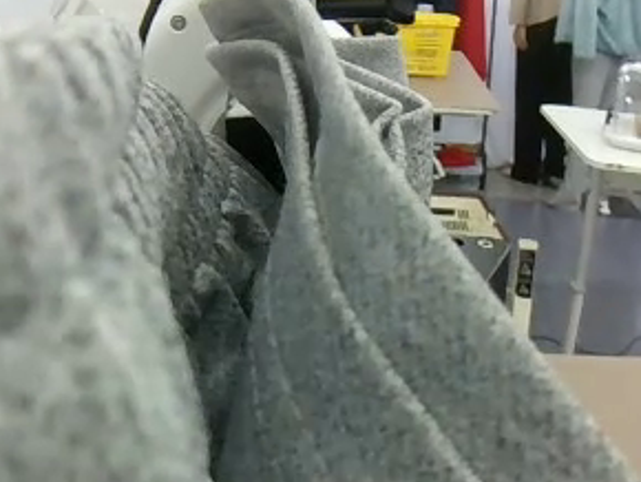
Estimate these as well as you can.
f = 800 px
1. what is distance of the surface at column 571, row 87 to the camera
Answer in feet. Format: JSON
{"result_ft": 12.8}
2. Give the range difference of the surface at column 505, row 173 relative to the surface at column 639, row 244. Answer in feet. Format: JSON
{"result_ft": 2.8}
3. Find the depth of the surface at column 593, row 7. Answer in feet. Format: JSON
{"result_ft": 11.5}
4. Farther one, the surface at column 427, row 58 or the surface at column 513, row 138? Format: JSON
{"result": "surface at column 513, row 138"}
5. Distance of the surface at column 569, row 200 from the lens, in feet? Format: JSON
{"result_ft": 13.4}
